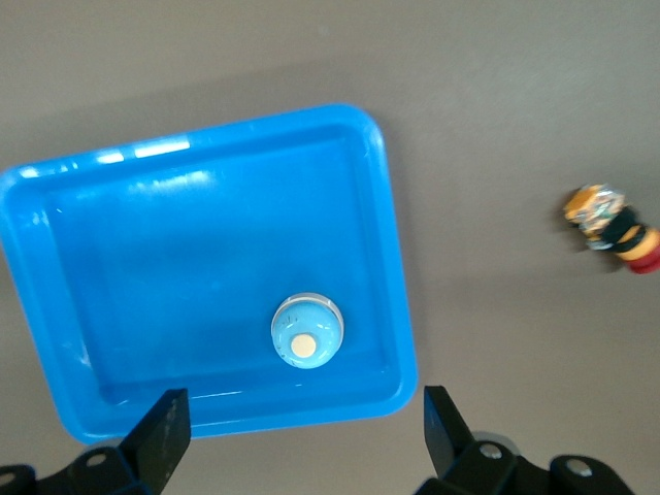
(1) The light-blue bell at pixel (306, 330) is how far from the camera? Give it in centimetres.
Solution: 32.5cm
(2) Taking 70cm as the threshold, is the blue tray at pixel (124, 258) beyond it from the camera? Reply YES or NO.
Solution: NO
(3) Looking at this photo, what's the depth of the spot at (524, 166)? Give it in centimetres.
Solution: 32.7cm
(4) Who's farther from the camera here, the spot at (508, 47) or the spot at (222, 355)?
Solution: the spot at (222, 355)
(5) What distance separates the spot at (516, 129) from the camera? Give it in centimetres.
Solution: 32.2cm
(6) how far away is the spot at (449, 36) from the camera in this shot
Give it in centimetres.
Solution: 31.2cm
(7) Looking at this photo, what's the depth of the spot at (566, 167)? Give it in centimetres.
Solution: 32.5cm
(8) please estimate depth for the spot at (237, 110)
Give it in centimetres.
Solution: 33.4cm
